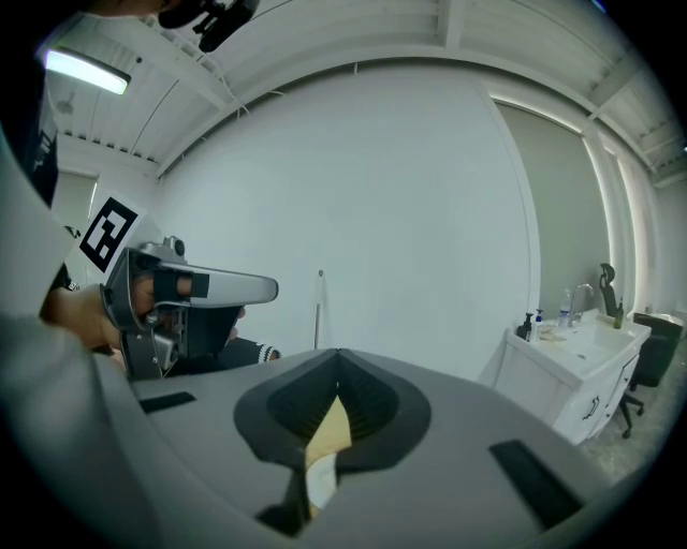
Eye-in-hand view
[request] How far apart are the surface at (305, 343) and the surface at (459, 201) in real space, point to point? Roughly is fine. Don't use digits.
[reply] One hundred thirteen centimetres
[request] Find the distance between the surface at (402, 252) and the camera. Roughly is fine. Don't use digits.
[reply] Seventy-five centimetres
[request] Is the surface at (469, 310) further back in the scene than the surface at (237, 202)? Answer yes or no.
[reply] No
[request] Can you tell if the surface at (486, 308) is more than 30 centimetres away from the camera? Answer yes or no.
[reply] Yes
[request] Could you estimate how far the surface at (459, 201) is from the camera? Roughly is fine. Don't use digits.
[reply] Sixty-seven centimetres
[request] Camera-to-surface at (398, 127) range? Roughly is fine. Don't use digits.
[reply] Seventy-four centimetres
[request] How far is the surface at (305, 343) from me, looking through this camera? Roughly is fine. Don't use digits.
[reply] Eighty-eight centimetres
